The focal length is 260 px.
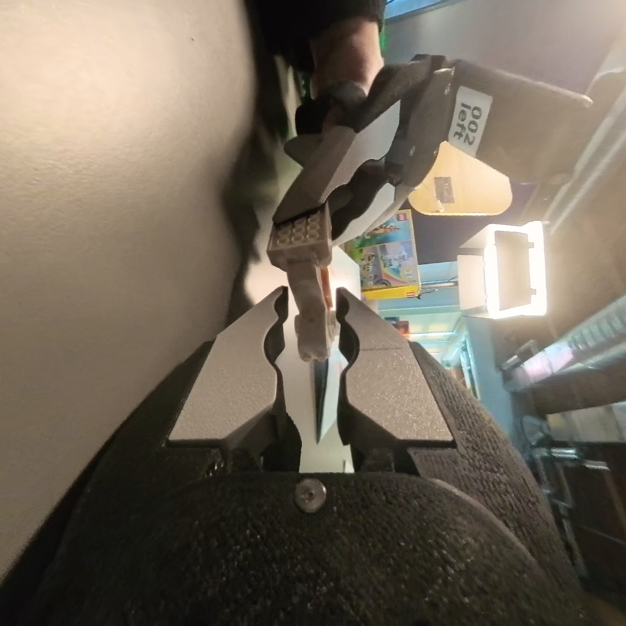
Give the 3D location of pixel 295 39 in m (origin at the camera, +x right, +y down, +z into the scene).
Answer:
(-0.014, -0.210, 0.202)

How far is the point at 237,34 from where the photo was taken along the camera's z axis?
0.502 feet

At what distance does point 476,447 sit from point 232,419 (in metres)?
0.06

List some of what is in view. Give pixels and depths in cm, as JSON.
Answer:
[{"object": "studded block", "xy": [298, 244], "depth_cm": 13.0}, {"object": "Lego box", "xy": [386, 257], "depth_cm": 53.5}]

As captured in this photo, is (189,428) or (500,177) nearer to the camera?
(189,428)

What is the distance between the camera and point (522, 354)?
4.09 metres

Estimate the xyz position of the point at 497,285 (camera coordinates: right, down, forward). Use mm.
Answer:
(410, -61, 585)

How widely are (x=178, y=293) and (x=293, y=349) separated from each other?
12.5cm

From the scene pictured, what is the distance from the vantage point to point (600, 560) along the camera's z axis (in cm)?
321.5

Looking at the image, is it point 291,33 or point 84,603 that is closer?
point 84,603

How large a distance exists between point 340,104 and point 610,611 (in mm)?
5347

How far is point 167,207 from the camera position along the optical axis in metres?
0.09

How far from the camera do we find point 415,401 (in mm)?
73

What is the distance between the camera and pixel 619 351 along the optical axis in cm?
224.7

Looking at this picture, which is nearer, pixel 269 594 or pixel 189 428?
pixel 269 594

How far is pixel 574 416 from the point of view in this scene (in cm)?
294.3

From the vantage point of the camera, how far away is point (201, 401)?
0.07 metres

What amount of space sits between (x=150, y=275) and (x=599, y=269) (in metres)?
4.18
